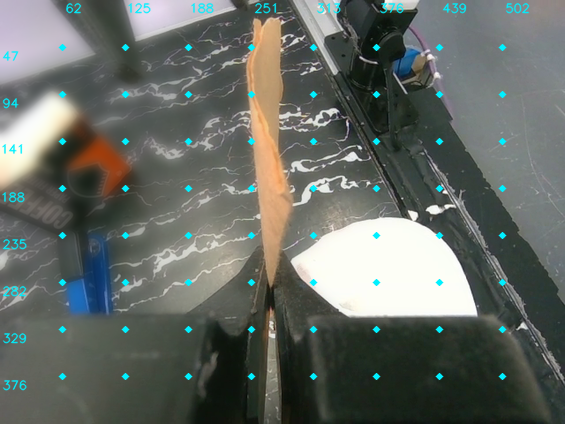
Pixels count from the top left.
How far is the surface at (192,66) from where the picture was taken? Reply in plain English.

56.6 cm from the camera.

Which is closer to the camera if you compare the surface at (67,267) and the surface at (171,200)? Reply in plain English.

the surface at (67,267)

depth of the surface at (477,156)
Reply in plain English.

I'd say 47.8 cm.

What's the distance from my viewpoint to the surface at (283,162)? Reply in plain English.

Around 49.2 cm.

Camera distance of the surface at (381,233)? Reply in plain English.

Depth: 20.1 cm.

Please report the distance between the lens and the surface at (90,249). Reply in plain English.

Approximately 44.0 cm.

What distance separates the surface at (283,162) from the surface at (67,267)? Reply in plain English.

Close to 30.2 cm.

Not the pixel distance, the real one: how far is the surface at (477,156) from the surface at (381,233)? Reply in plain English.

The distance is about 36.4 cm.

